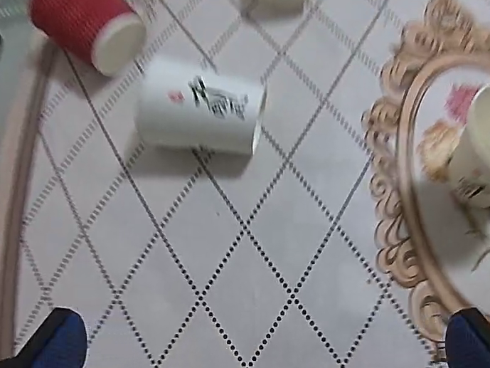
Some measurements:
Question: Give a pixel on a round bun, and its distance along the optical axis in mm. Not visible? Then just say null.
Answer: null

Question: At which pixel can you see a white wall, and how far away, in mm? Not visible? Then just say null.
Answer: null

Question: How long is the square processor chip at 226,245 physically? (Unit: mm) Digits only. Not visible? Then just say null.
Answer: null

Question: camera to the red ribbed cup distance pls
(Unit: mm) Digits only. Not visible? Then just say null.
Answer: 345

